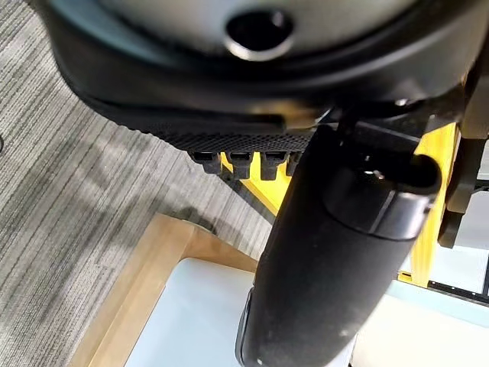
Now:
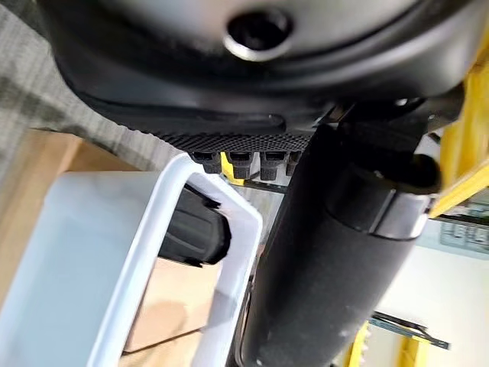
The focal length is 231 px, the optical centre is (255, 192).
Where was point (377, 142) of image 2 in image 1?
on the gripper
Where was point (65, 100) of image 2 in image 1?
[186, 184]
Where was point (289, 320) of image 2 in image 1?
on the gripper
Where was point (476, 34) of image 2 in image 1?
on the gripper
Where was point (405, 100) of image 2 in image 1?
on the gripper
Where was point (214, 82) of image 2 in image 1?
on the gripper
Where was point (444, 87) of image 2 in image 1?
on the gripper
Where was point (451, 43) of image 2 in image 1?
on the gripper
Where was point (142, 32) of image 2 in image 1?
on the gripper
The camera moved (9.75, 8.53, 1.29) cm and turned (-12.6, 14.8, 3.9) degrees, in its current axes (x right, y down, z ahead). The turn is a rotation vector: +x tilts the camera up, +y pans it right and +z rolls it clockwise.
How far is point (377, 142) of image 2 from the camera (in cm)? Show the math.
Match in image 1: it moves with the camera, so can't triangulate
Depth by eye ≈ 6.1 cm
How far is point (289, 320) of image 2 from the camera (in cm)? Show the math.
Match in image 1: it moves with the camera, so can't triangulate
Depth by eye ≈ 8.9 cm
